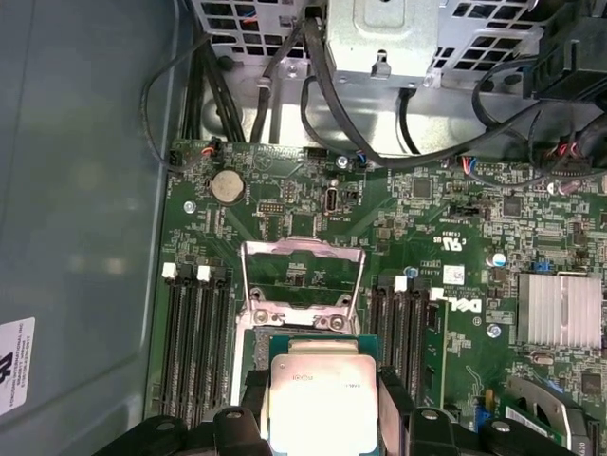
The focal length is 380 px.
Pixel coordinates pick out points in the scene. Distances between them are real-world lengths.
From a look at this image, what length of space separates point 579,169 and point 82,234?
28.1 cm

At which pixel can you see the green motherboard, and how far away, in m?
(417, 229), 0.237 m

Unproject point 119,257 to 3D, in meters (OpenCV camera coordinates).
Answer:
(-0.093, 0.013, 0.192)

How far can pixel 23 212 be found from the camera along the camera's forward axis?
0.404ft

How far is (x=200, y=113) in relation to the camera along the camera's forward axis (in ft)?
0.856

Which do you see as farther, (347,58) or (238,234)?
(238,234)

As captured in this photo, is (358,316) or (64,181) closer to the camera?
(64,181)

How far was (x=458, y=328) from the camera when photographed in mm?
232

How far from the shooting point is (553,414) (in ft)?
0.556

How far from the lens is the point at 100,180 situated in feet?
0.553

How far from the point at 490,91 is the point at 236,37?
0.176 metres

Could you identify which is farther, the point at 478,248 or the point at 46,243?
the point at 478,248

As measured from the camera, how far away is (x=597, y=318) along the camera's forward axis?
220mm

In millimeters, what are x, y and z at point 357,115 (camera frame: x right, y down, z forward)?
(38, -80, 259)

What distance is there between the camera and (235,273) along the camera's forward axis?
235 mm

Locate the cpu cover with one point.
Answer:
(303, 248)

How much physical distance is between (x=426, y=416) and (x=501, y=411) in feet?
0.438

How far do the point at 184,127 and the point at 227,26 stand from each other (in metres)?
0.070

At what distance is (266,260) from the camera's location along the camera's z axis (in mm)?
235
